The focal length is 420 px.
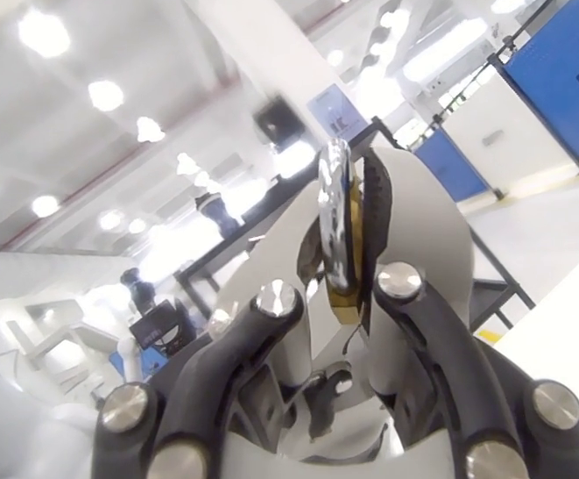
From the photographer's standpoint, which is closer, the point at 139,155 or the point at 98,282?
the point at 139,155

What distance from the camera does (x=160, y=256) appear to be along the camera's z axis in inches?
275.47

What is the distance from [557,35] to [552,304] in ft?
8.163

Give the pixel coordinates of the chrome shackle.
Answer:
(334, 217)

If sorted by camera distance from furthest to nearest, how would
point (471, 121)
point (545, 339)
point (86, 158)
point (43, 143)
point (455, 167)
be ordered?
1. point (86, 158)
2. point (43, 143)
3. point (455, 167)
4. point (471, 121)
5. point (545, 339)

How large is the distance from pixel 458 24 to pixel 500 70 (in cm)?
387.2

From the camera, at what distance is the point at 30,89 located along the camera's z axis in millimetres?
4413

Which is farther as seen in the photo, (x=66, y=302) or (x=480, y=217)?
(x=66, y=302)

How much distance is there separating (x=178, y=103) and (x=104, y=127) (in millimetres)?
966

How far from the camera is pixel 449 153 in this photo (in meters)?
4.166

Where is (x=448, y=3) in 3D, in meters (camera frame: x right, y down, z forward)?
(2.482, -3.729, 5.948)

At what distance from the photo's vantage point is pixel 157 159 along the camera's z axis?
632.9 centimetres

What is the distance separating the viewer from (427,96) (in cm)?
595.8

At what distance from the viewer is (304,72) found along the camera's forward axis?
4051 millimetres

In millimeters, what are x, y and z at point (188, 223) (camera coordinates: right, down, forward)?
(-1566, -285, 6934)

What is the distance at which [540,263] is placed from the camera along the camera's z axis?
7.930 feet

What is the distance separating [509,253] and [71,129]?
16.317ft

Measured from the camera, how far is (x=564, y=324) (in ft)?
1.709
